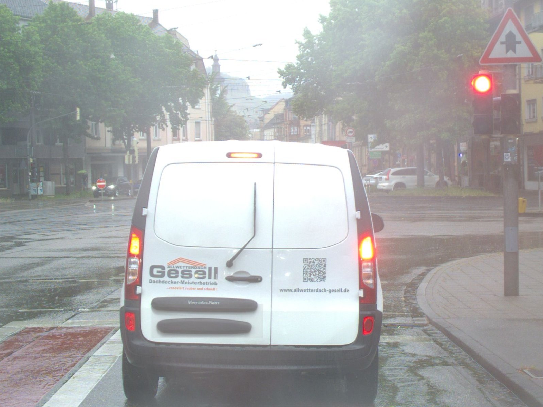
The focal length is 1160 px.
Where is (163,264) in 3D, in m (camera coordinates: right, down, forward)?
(-0.69, 0.39, 7.46)

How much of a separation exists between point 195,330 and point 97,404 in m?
0.79

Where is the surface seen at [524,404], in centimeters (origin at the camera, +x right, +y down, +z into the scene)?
(176, 139, 805)

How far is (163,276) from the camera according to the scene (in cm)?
745

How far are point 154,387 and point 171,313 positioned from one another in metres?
0.48

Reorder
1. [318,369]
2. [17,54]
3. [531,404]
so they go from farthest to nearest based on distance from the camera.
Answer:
[17,54], [531,404], [318,369]

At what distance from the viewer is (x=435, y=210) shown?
749 cm

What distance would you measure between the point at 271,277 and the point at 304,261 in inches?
9.3

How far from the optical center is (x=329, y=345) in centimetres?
742

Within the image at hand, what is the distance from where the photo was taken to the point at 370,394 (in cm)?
753

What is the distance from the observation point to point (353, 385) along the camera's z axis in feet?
25.1

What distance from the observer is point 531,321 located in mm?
12920

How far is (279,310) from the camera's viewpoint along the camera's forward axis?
741 cm

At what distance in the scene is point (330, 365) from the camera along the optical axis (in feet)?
24.1

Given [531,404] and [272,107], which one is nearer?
[272,107]

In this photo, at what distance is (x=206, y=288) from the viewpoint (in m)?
7.45

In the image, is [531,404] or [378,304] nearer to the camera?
[378,304]

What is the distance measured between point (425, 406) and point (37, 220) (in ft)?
9.23

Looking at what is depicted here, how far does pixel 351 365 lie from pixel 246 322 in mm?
723

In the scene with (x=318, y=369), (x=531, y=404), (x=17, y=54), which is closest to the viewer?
(x=318, y=369)

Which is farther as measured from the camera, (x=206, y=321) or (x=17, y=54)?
(x=17, y=54)

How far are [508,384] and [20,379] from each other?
3746mm

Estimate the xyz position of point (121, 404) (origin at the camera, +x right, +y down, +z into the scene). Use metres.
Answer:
(-0.95, 1.27, 7.40)
